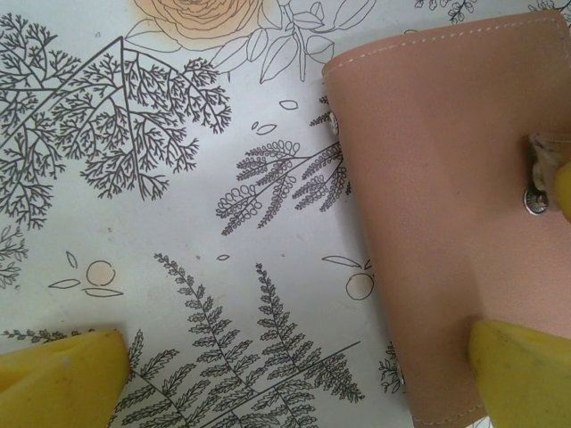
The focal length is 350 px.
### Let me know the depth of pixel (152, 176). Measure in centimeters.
Around 9.8cm.

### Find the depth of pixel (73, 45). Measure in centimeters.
Around 9.8cm.

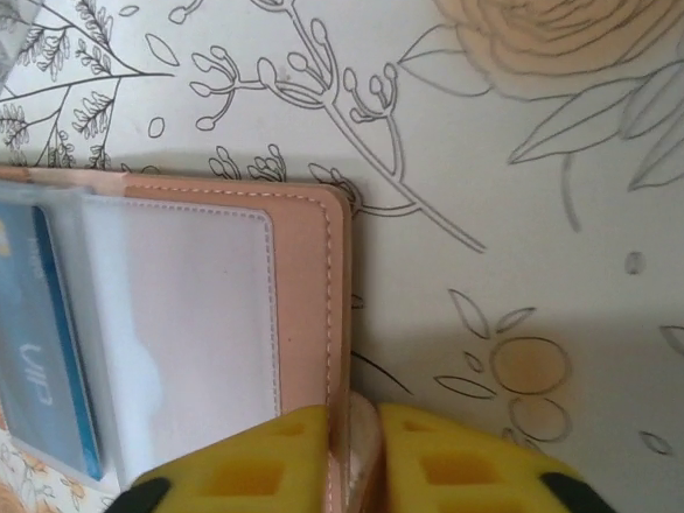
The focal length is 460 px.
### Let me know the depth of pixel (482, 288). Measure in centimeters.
Around 7.8cm.

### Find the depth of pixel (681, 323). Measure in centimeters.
Around 6.5cm.

